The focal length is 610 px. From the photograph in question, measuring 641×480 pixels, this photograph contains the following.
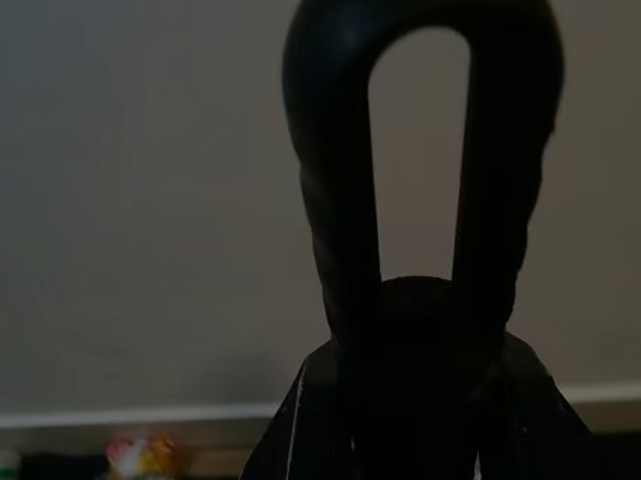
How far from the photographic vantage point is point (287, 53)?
0.198 feet

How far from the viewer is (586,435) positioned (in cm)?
7.2

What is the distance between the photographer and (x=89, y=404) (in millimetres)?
831

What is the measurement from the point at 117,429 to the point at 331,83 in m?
0.883

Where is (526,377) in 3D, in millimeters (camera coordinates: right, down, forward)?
(28, 19, 81)

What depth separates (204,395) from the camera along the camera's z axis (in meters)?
0.801

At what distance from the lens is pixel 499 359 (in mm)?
82

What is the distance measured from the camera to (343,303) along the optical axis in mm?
73

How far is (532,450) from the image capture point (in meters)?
0.070

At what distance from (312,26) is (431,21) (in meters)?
0.011

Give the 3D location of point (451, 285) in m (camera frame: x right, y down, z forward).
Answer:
(0.018, 0.006, 0.082)

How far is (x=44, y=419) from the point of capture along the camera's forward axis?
0.856 meters

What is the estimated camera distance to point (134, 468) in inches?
32.39

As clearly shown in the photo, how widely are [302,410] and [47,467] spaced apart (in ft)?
3.106

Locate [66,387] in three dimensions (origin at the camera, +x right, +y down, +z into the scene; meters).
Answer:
(-0.329, 0.192, 0.806)

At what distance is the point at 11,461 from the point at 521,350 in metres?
0.955
